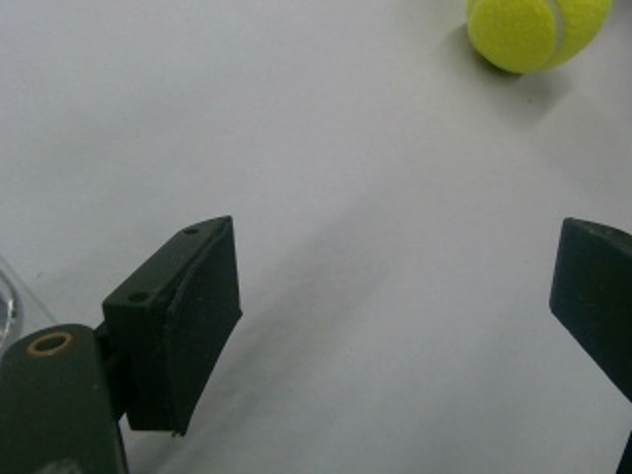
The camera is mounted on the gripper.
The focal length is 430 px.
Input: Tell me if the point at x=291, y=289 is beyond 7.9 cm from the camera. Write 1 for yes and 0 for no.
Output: 1
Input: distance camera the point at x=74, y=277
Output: 13.8 cm
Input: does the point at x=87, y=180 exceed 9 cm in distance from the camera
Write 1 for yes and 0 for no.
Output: 1
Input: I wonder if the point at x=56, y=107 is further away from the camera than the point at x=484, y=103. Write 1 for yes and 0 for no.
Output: 0
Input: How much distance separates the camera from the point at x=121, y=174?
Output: 15.5 cm
